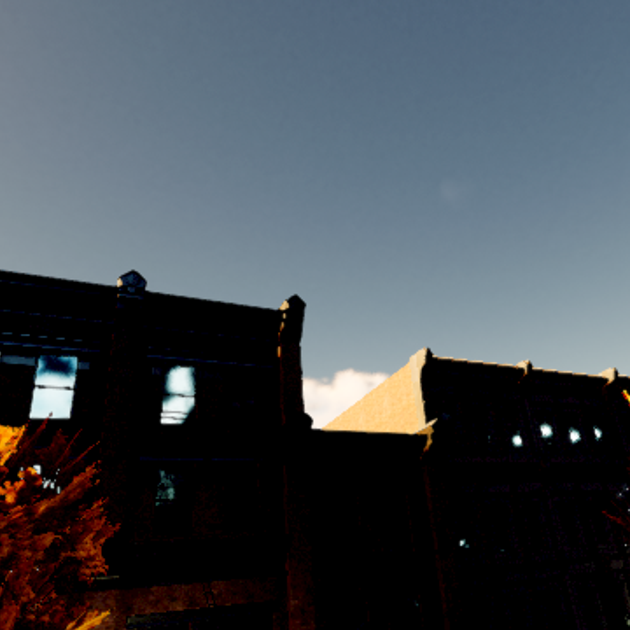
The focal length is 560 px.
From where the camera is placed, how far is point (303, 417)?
16.9 metres

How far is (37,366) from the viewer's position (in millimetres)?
15927

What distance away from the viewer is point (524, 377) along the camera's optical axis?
74.1 ft

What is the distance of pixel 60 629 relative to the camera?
11077 mm

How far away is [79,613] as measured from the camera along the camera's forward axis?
1174cm

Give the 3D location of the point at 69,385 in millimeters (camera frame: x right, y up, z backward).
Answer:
(-6475, -2000, -16006)

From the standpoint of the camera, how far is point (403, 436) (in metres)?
18.3

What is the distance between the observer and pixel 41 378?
623 inches

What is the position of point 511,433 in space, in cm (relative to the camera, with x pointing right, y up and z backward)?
(807, -484, -2160)

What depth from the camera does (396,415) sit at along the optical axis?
874 inches

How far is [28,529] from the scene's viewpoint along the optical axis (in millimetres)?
10873

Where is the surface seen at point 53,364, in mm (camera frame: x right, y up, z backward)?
(-6915, -1436, -16118)
